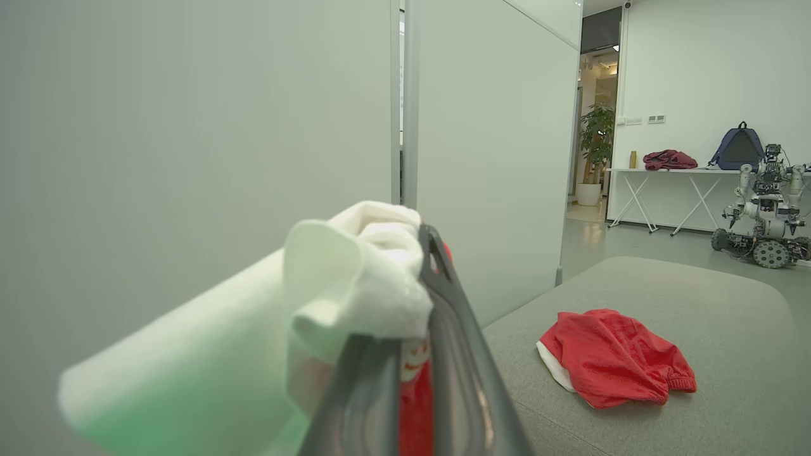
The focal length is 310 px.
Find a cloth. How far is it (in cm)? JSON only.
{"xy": [626, 366], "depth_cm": 43.4}
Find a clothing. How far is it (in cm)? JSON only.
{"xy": [668, 159], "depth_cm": 331.1}
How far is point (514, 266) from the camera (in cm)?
119.9
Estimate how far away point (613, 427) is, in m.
0.413
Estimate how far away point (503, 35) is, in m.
0.960
